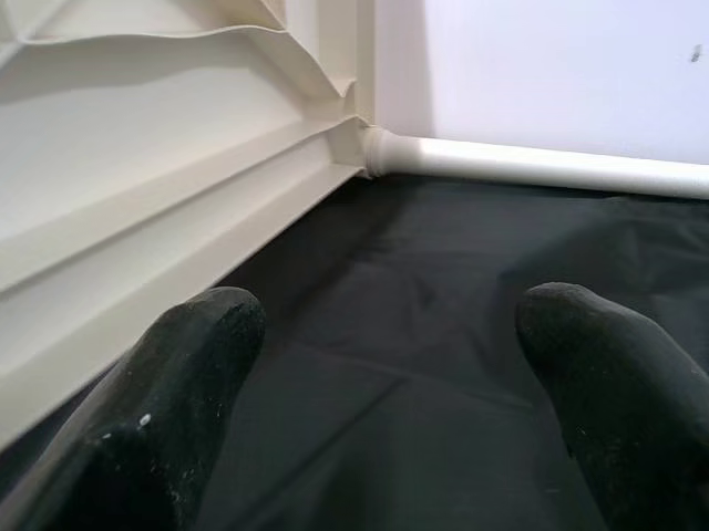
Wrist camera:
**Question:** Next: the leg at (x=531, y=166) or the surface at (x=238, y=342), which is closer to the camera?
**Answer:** surface at (x=238, y=342)

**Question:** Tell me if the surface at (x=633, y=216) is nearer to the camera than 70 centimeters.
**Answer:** yes

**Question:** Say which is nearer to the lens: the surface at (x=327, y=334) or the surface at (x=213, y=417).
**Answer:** surface at (x=213, y=417)

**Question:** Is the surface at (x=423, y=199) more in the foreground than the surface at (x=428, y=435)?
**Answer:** no

